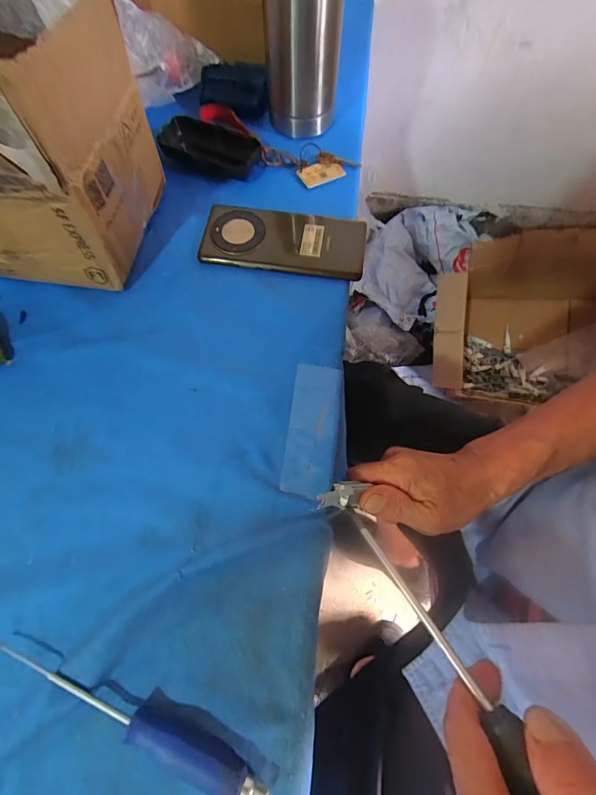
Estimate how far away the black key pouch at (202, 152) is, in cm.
41.5
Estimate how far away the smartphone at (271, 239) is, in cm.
37.8
